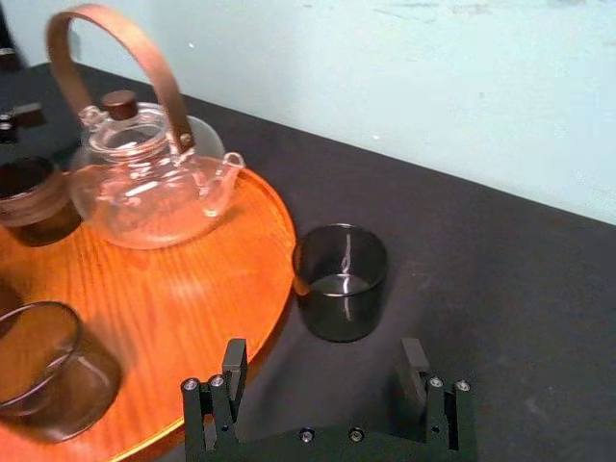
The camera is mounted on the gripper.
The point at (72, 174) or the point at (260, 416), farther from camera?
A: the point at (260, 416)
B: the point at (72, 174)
B
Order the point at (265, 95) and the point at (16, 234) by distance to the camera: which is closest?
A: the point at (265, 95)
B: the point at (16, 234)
B
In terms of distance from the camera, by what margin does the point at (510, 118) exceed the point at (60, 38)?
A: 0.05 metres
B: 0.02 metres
A
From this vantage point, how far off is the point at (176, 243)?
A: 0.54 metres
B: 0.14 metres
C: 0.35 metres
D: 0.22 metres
C
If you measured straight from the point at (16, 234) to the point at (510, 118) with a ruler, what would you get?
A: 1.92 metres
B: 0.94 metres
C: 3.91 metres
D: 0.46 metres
D
